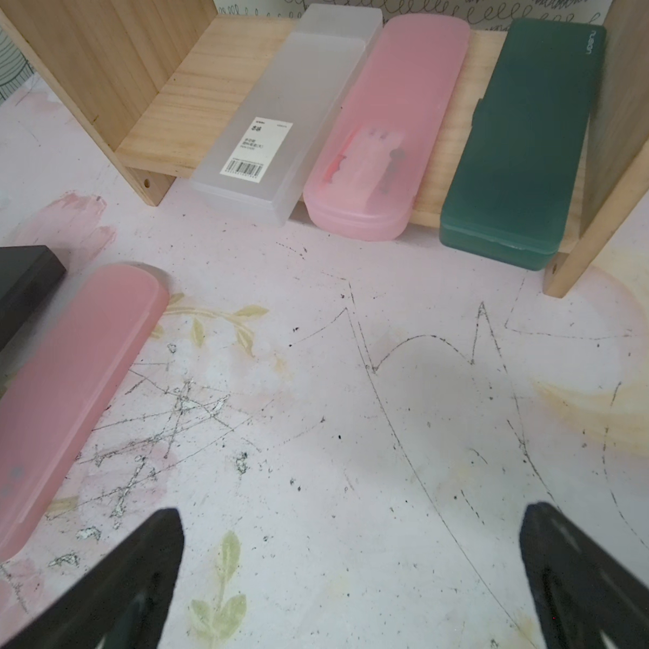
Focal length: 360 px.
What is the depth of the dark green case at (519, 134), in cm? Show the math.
Actual size ≈ 6.9 cm
Opposite edges: (472, 121), (580, 152)
Size in pixels = √((580 − 472)² + (152 − 121)²) = 112 px
Depth = focal length × actual size / size in pixels = 360 × 6.9 / 112 = 22.2 cm
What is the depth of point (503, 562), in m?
0.216
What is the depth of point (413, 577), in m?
0.218
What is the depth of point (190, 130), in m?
0.317
